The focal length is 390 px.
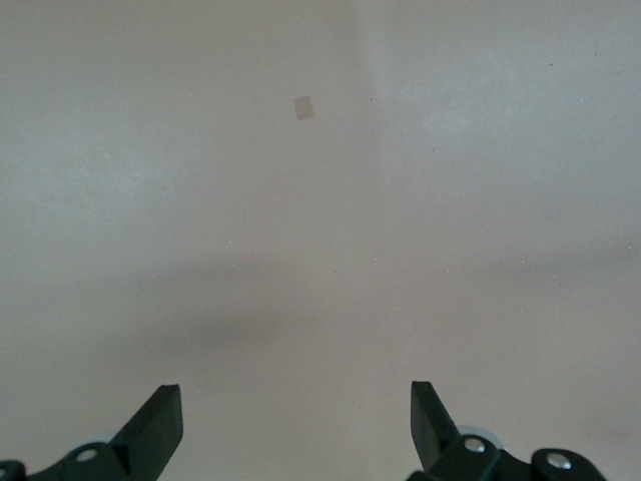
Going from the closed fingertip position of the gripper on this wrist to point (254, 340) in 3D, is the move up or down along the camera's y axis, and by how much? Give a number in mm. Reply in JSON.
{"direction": "down", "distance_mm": 87}

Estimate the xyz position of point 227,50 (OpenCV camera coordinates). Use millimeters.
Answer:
(-133, -269, 535)

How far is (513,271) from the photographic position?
57.7 centimetres

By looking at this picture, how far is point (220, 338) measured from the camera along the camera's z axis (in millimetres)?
608

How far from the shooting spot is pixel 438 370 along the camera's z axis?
1.992ft

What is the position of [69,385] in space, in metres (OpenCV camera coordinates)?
(-0.415, 0.229, 0.628)

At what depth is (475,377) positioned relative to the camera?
1.993 ft

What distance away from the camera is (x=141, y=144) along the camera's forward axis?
1.839 feet

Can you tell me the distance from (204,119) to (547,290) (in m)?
0.56

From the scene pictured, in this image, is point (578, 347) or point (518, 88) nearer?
point (518, 88)

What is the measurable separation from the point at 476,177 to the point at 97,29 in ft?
1.87

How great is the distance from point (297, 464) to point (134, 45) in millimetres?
689

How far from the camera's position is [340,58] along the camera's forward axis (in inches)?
20.98

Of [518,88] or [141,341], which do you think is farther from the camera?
[141,341]

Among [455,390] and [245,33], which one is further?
[455,390]

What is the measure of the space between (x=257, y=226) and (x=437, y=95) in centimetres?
31.5

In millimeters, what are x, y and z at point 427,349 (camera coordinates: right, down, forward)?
(161, 162, 602)

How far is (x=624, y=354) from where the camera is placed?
59.4 cm

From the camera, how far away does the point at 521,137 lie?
1.786 ft

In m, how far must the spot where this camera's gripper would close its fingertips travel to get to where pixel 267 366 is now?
0.47

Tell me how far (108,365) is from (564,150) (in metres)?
0.77

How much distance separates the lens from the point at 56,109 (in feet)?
1.82

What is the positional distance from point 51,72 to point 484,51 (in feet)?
1.99

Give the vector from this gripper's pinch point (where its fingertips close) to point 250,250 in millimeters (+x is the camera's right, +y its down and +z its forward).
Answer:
(-99, -54, 419)

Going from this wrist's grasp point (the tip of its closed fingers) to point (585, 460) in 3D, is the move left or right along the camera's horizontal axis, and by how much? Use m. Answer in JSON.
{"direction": "right", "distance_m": 0.076}
